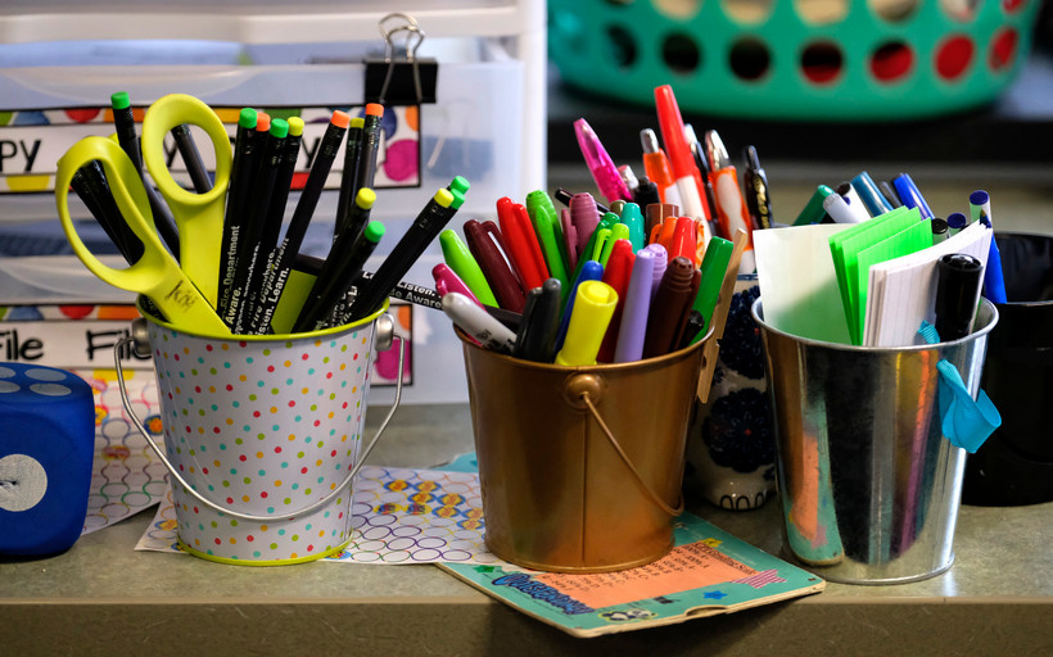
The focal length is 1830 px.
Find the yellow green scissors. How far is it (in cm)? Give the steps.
Position in the image: (135, 209)
Opposite edges: (148, 109), (186, 327)
Size in pixels = sqrt((186 - 148)**2 + (327 - 109)**2) = 221 px
Real size ~ 9.6 cm
Distance = focal length * real size / size in pixels = 1830 * 9.6 / 221 = 79.5 cm
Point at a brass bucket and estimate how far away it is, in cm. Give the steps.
Position in the image: (581, 457)
Opposite edges: (483, 506), (694, 398)
Size in pixels = sqrt((694 - 483)**2 + (506 - 398)**2) = 237 px
Real size ~ 10.4 cm
Distance = focal length * real size / size in pixels = 1830 * 10.4 / 237 = 80.3 cm
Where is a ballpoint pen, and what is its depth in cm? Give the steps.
Position in the image: (730, 198)
Opposite edges: (710, 130), (750, 272)
Size in pixels = sqrt((750 - 710)**2 + (272 - 130)**2) = 148 px
Real size ~ 7.2 cm
Distance = focal length * real size / size in pixels = 1830 * 7.2 / 148 = 89.0 cm
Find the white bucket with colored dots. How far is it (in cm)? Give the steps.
Position in the image: (263, 436)
Opposite edges: (253, 562), (271, 336)
Size in pixels = sqrt((271 - 253)**2 + (562 - 336)**2) = 227 px
Real size ~ 10.1 cm
Distance = focal length * real size / size in pixels = 1830 * 10.1 / 227 = 81.4 cm
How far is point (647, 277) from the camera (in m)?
0.76
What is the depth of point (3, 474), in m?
0.81
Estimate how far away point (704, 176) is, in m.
0.92
